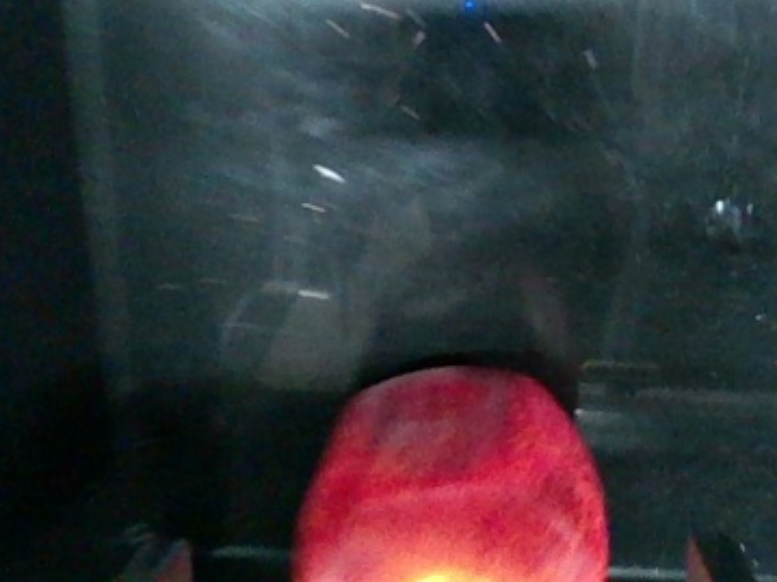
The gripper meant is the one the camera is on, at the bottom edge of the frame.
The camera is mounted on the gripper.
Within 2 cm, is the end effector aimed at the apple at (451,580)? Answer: Yes.
